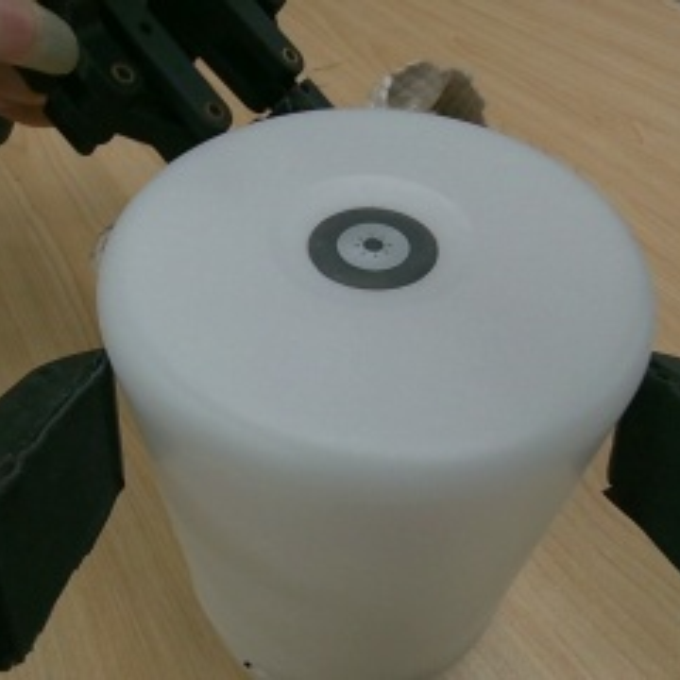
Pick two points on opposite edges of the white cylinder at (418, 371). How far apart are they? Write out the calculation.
Actual size ≈ 6.9 cm
Opposite edges: (157, 468), (649, 287)
Apparent size = √((649 − 157)² + (468 − 287)²) = 524 px
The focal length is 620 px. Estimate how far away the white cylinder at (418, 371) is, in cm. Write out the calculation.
Depth = focal length × actual size ÷ apparent size = 620 × 6.9 ÷ 524 = 8.2 cm
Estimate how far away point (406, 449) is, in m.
0.065
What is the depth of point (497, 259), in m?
0.083
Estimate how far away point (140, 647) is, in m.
0.167
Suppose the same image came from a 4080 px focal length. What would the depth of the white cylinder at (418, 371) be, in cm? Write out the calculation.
Depth = focal length × actual size ÷ apparent size = 4080 × 6.9 ÷ 524 = 53.7 cm
